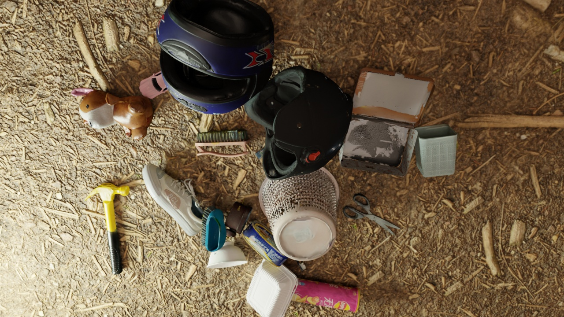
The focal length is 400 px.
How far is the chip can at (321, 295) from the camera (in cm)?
121.2
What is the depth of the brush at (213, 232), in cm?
111.5
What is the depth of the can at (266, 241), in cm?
116.1
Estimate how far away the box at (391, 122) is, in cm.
100.3
